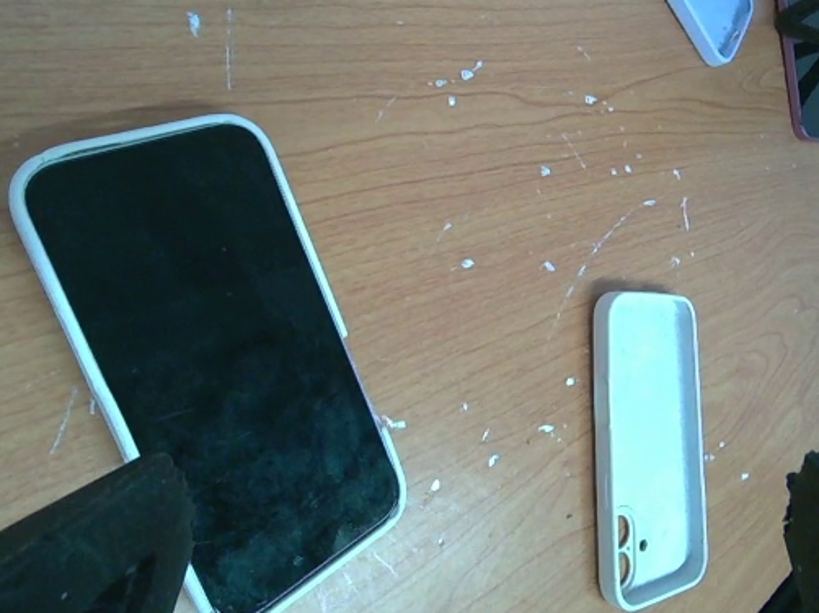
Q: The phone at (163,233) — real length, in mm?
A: 150 millimeters
